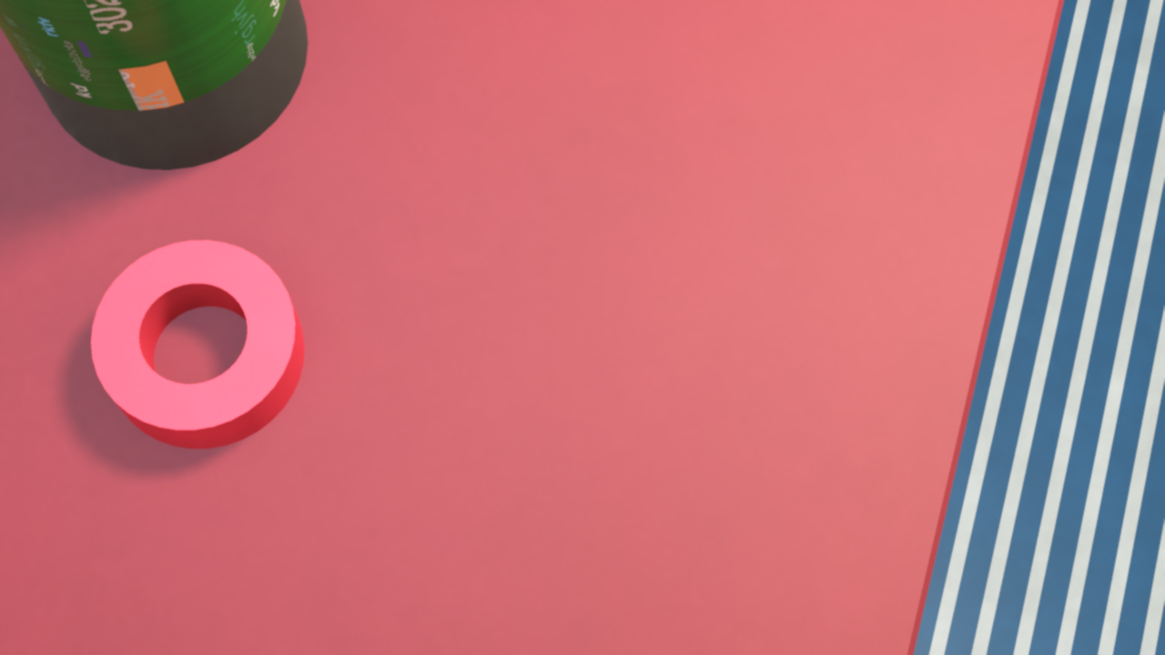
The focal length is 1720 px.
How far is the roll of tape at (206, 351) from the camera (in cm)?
51.8
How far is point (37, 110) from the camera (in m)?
0.554
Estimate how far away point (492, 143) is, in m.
0.551
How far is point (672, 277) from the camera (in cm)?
53.5
